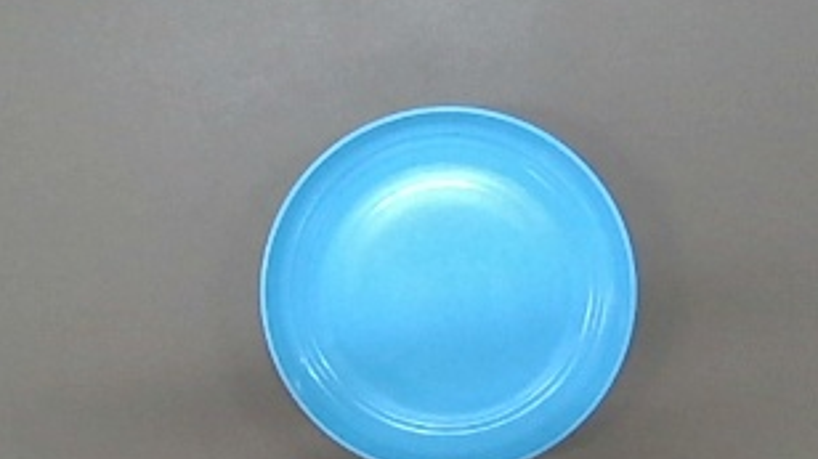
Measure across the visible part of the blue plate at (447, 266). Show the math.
Physical size ≈ 19.7 cm
Edges: (261, 291), (636, 291)
Size in pixels = 636 - 261 = 375 px
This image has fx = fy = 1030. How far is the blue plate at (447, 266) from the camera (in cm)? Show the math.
Distance from the camera = focal length * physical size / size in pixels = 1030 * 19.7 / 375 = 54.1 cm
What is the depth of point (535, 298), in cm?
56.0
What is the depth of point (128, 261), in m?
0.57
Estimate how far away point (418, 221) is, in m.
0.56
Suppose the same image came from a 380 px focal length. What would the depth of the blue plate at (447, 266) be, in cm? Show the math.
Distance from the camera = focal length * physical size / size in pixels = 380 * 19.7 / 375 = 20.0 cm
